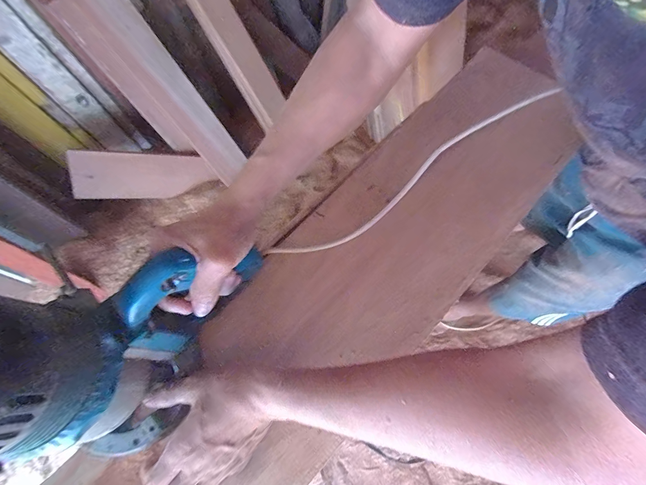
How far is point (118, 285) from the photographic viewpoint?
3.123ft

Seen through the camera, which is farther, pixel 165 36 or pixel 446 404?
pixel 165 36

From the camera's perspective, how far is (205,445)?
287 mm

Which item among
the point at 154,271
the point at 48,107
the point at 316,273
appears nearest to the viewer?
the point at 154,271

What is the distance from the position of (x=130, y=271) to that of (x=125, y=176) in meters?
0.290

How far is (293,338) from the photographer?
374 mm

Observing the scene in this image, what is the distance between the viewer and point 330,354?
0.366 m

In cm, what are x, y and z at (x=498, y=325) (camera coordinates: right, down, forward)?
(60.1, 28.2, 107.5)

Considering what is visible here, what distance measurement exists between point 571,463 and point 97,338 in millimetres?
322

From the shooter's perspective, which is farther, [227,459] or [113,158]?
[113,158]

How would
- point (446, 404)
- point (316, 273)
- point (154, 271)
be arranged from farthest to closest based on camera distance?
point (316, 273)
point (154, 271)
point (446, 404)

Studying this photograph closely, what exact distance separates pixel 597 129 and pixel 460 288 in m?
0.205

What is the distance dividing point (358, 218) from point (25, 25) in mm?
950

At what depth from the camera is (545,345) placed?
19.8cm

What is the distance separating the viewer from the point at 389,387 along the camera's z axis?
0.241 meters

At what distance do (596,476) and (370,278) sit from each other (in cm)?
26.0

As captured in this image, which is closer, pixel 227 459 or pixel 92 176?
pixel 227 459

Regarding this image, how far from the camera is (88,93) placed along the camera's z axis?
2.967 feet

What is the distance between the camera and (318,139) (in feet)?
1.093

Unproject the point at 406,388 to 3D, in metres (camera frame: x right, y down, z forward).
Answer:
(0.062, 0.108, 0.233)

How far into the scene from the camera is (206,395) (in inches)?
11.73

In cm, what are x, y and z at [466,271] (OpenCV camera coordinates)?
(17.7, 3.6, 38.8)

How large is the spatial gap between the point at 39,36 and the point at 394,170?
956 mm
